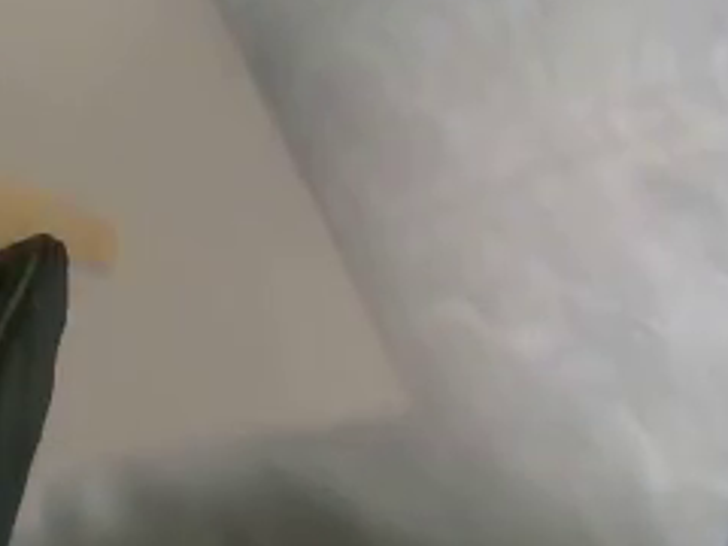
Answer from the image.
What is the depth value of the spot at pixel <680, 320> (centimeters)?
74.6cm
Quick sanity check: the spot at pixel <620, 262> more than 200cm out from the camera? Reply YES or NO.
NO
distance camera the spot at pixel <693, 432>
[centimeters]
73.7cm
